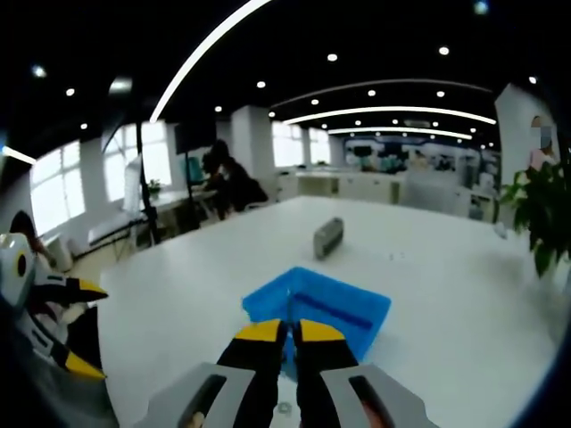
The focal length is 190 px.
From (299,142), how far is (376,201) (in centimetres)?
384.9

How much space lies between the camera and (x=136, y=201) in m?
0.544

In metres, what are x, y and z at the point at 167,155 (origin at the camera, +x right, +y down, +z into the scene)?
(-2.755, -1.658, 3.470)

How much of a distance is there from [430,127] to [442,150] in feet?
2.270

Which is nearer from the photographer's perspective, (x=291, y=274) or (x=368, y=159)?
(x=291, y=274)

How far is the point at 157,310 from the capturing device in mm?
274

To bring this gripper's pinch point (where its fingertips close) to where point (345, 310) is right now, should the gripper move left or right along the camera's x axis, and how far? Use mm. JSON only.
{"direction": "right", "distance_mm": 85}

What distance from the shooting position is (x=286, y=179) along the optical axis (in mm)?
3366

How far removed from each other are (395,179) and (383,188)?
0.906ft

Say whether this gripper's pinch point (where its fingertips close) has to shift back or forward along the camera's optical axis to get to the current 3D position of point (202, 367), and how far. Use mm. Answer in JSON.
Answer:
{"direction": "back", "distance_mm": 77}

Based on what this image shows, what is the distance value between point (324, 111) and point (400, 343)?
5181mm

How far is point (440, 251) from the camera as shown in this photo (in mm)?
394

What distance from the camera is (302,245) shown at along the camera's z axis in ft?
1.708

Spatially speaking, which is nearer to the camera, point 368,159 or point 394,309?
point 394,309

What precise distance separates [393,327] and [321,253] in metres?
0.240

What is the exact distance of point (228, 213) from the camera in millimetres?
2413

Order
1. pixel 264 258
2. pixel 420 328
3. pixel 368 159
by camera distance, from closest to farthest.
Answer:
pixel 420 328 < pixel 264 258 < pixel 368 159

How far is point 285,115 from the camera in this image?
15.368ft

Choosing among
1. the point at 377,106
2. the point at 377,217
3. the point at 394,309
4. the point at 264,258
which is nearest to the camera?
the point at 394,309

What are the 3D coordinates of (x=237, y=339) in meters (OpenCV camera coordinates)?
(-0.023, 0.052, 0.075)

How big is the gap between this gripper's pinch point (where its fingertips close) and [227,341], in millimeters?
170

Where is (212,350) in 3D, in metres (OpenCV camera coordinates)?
(-0.104, 0.172, 0.209)

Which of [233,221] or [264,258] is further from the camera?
[233,221]

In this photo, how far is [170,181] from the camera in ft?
12.083

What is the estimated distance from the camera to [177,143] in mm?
1498

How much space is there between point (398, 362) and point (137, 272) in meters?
0.619

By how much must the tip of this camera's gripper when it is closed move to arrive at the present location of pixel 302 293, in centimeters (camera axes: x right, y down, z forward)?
(2.2, 5.3, 18.9)
